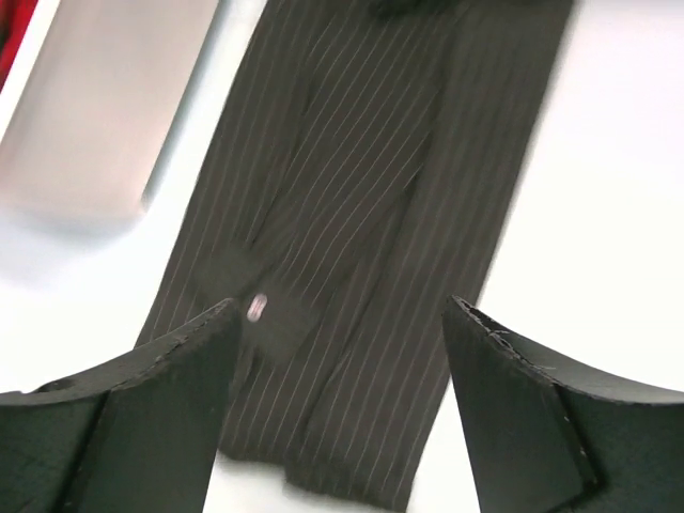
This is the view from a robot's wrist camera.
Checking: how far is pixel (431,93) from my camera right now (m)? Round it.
Approx. 0.35 metres.
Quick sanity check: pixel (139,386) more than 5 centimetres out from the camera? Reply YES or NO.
YES.
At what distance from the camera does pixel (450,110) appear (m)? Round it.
Approx. 0.34 metres.
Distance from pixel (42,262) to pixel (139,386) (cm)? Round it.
Approx. 45 centimetres.
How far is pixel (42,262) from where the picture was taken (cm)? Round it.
Approx. 43 centimetres.
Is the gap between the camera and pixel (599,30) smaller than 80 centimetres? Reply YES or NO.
YES.
